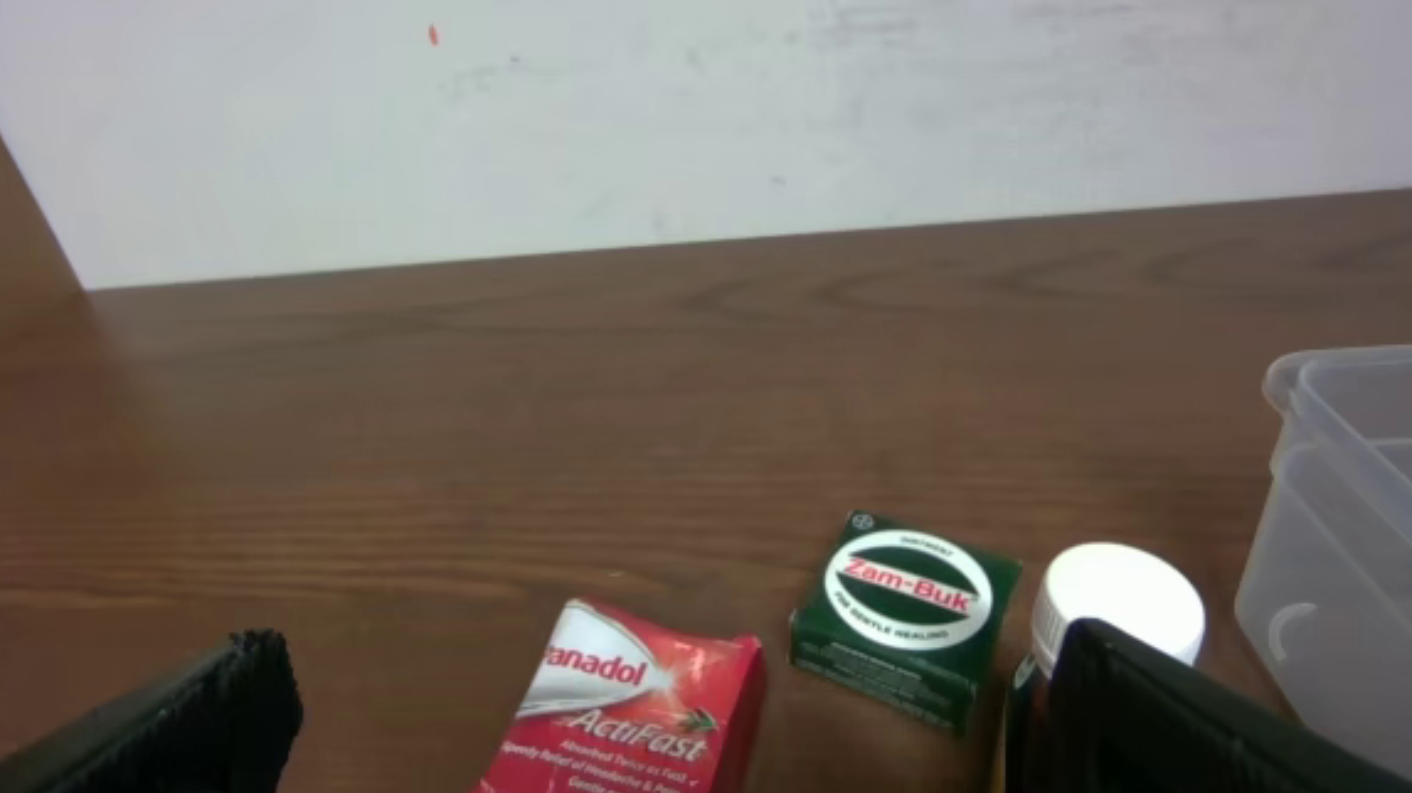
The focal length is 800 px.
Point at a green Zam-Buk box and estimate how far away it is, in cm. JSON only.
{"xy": [898, 624], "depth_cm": 26.5}
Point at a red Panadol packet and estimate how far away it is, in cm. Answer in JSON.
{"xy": [629, 737], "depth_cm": 22.9}
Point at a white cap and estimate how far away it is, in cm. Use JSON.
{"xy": [1110, 582], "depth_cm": 16.7}
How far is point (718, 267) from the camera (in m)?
0.577
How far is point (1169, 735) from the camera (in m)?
0.073
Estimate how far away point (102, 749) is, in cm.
6.5
